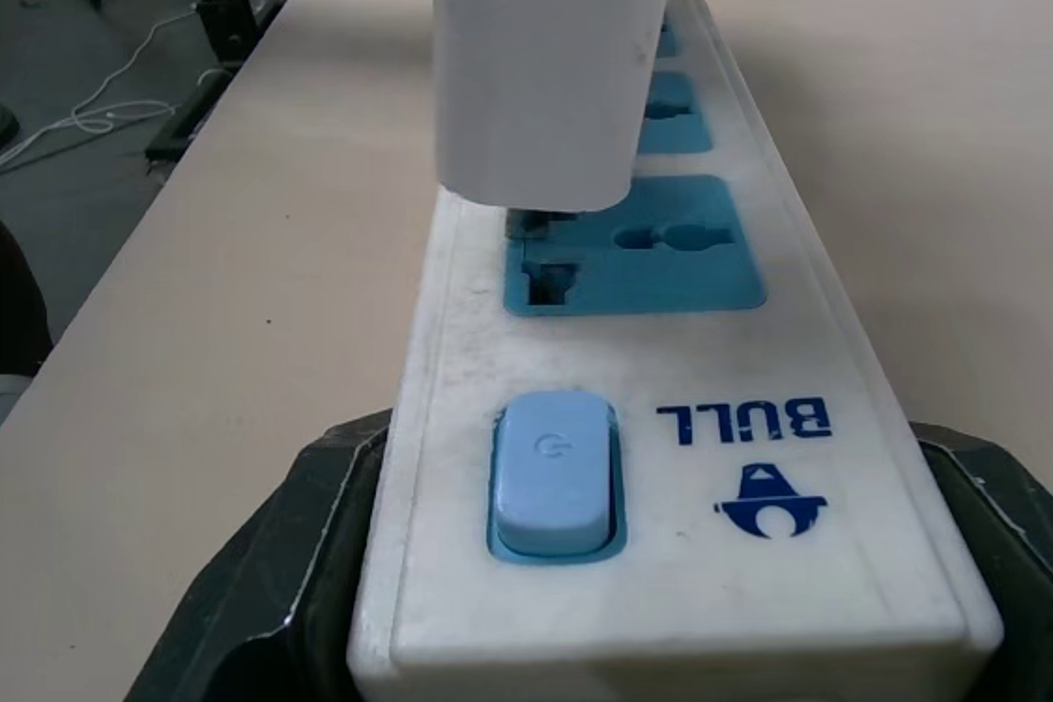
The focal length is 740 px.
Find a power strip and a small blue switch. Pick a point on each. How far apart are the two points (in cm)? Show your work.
Power strip: at (792, 566), depth ≈ 6.4 cm
Small blue switch: at (550, 497), depth ≈ 6.6 cm
Difference across the image ≈ 2.2 cm
Depth difference = 6.6 - 6.4 = 0.2 cm
Distance = √(difference across the image² + depth difference²) = √(2.2² + 0.2²) = 2.2 cm
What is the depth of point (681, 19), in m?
0.167
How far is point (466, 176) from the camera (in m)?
0.084
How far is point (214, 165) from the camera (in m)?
0.194
